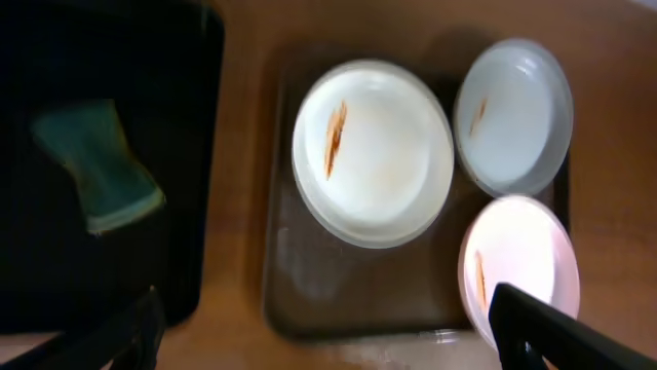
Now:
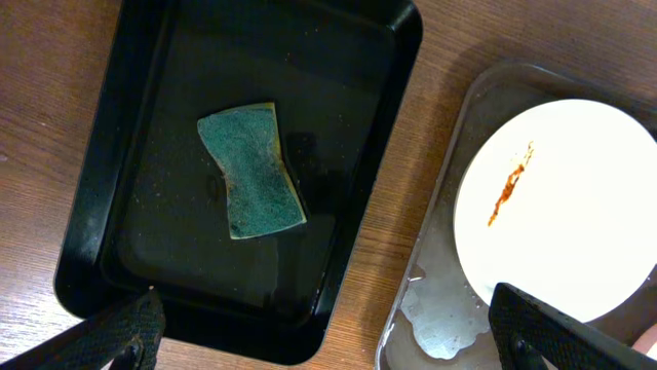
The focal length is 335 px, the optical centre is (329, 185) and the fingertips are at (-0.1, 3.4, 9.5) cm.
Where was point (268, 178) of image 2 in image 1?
[117, 165]
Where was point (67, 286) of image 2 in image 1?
out of view
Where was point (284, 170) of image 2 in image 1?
[135, 159]
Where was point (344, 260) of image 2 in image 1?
[201, 224]
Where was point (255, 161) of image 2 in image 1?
[99, 154]
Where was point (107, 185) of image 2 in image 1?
out of view
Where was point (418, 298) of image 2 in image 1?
[288, 250]
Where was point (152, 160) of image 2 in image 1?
out of view
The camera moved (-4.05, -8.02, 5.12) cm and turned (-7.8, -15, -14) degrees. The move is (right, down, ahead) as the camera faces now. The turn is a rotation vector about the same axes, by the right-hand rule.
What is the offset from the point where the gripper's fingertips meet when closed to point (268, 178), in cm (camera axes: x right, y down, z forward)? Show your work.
Match in image 1: (117, 165)
Lens distortion: small
Without the rotation = (117, 165) rotated by (7.8, 15, 14) degrees = (235, 87)
Disparity in y = 87 - 178 = -91 px
Pixels from centre = 87 - 185 = -98 px
Depth = (focal length × move down - pixels from centre × move ahead) / disparity = (335 × (-8.02) - (-98) × 5.12) / (-91) = (-2686.7 - (-501.76)) / (-91) = -2184.94 / (-91) = 24.0 cm
Right of the camera = (x - centre x) × depth / focal length = (268 - 329) × 24.0 / 335 = -4.4 cm
Down from the camera = (y - centre y) × depth / focal length = (178 - 185) × 24.0 / 335 = -0.5 cm
From the fingertips = (right, down, depth) - fingertips = (-4.4, -0.5, 24.0) - (-0.1, 3.4, 9.5) = (-4.3, -3.9, 14.5) cm
Between the fingers? no
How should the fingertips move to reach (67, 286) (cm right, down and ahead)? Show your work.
Match in image 1: out of view, so can't triangulate
Estimated depth ≈ 22.9 cm
Right of the camera ≈ -18.2 cm
Down from the camera ≈ 7.0 cm
From the fingertips = (right, down, depth) - fingertips = (-18.2, 7.0, 22.9) - (-0.1, 3.4, 9.5) = (-18.1, 3.6, 13.4) cm
Between the fingers? no
